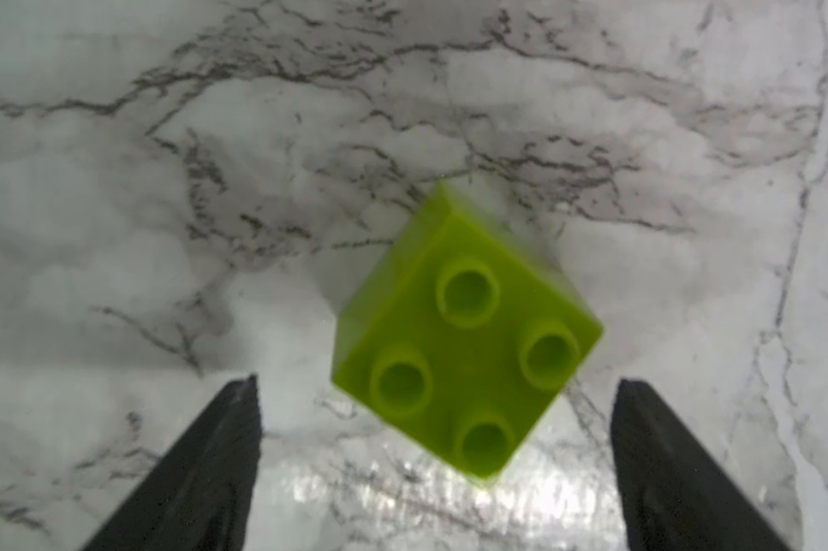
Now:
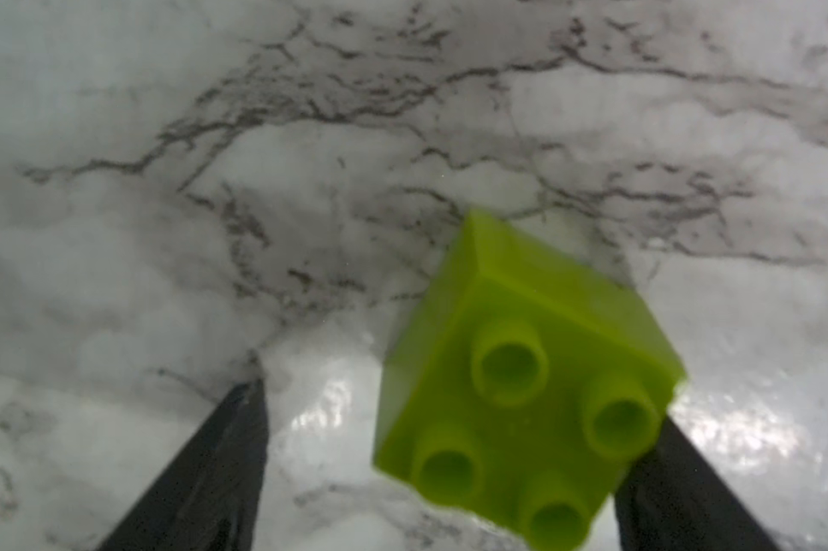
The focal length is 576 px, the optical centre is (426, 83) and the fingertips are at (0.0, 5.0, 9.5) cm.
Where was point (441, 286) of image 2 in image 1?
[416, 226]
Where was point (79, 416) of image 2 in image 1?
[16, 354]
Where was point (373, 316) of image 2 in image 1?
[315, 262]
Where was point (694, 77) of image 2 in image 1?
[595, 66]
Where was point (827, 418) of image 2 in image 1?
[700, 372]
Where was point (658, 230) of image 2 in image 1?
[564, 195]
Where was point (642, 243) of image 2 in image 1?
[551, 206]
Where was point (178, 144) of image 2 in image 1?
[151, 90]
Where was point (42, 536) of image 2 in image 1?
out of view
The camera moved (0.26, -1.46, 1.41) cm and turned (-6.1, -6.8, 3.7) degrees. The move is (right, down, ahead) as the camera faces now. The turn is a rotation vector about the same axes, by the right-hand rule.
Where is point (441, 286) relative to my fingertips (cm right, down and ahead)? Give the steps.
Match in image 1: (416, 226)
Lens distortion: small
With the camera's turn undone = (416, 226) rotated by (6.1, 6.8, -3.7) degrees = (491, 161)
Shift in y = 161 - 286 = -125 px
Pixels from centre = 161 - 83 = 78 px
Depth = (focal length * move down - pixels from centre * move ahead) / shift = (576 * (-1.46) - 78 * 1.41) / (-125) = (-840.96 - 109.98) / (-125) = -950.94 / (-125) = 7.6 cm
Right of the camera ~ 0.2 cm
Down from the camera ~ 2.5 cm
Offset = (right, down, depth) - fingertips = (0.2, 2.5, 7.6) - (0.0, 5.0, 9.5) = (0.2, -2.5, -1.9) cm
Between the fingers? no
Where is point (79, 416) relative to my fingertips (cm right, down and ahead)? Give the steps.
Match in image 1: (16, 354)
Lens distortion: small
With the camera's turn undone = (16, 354) rotated by (6.1, 6.8, -3.7) degrees = (140, 288)
Shift in y = 288 - 416 = -128 px
Pixels from centre = 288 - 83 = 205 px
Depth = (focal length * move down - pixels from centre * move ahead) / shift = (576 * (-1.46) - 205 * 1.41) / (-128) = (-840.96 - 289.05) / (-128) = -1130.01 / (-128) = 8.8 cm
Right of the camera ~ -5.4 cm
Down from the camera ~ 4.8 cm
Offset = (right, down, depth) - fingertips = (-5.4, 4.8, 8.8) - (0.0, 5.0, 9.5) = (-5.4, -0.2, -0.7) cm
Between the fingers? no
